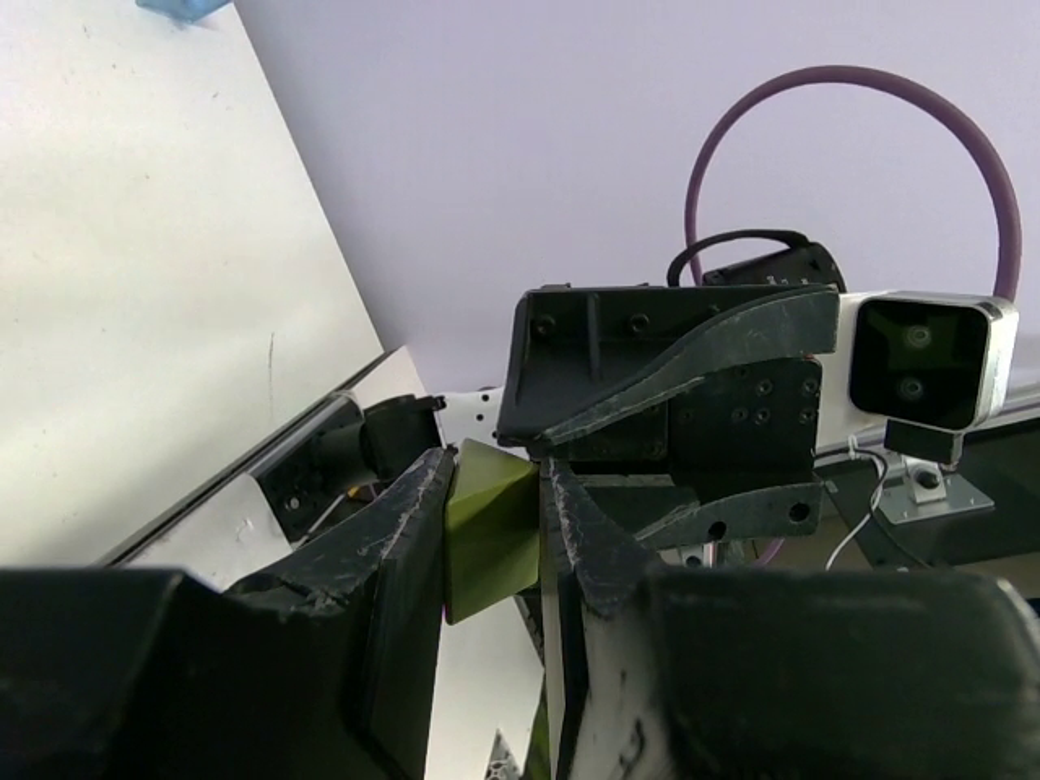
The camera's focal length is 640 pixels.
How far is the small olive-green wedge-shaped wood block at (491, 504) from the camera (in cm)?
14.6
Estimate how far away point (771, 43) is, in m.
0.70
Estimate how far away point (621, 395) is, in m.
0.16
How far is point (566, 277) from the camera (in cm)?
83.0
